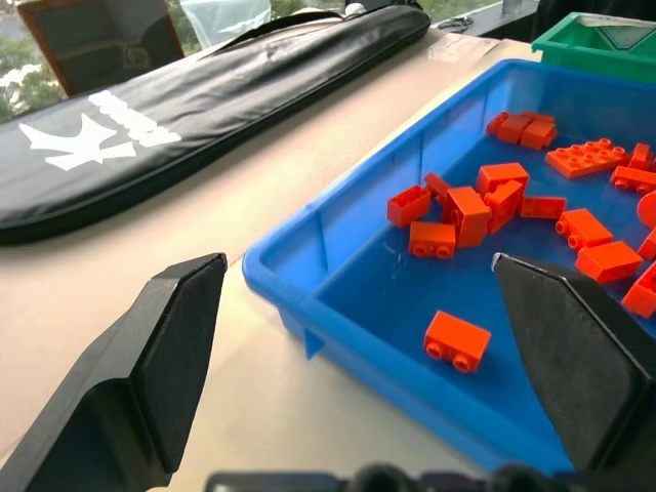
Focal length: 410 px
- estimated depth of the spot at (x=185, y=380): 74 mm.
- depth order the spot at (x=175, y=174) vs the spot at (x=72, y=200) - farther: The spot at (x=175, y=174).
- viewer distance to the spot at (x=269, y=382): 214 mm.
- depth to the spot at (x=141, y=446): 64 mm.
